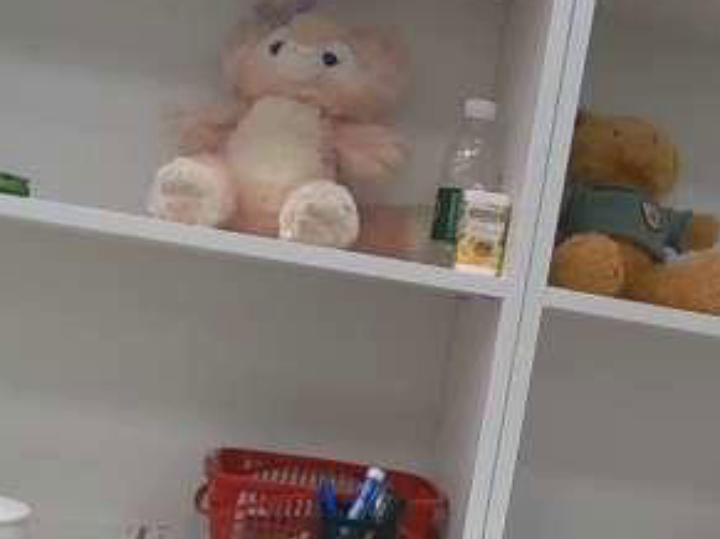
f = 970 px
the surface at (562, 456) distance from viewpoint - 1137mm.
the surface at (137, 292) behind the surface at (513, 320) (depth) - 205mm.
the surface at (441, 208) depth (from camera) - 995mm.
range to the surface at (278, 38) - 1021mm.
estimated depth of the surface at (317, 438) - 1109mm.
